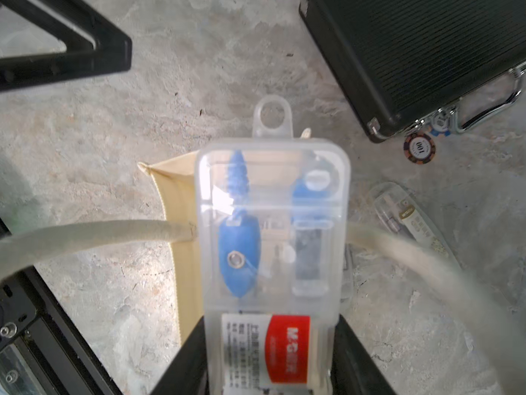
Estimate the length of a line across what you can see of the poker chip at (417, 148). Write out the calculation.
True span ≈ 4.2 cm
Edges: (403, 148), (435, 148)
Apparent span = 435 - 403 = 32 px
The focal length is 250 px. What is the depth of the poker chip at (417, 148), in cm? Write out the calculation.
Depth = focal length · true span / apparent span = 250 · 4.2 / 32 = 32.8 cm
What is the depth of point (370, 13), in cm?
29.5
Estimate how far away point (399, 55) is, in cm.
29.0
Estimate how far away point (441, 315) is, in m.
0.308
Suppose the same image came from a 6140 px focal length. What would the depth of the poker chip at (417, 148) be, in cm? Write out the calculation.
Depth = focal length · true span / apparent span = 6140 · 4.2 / 32 = 805.9 cm
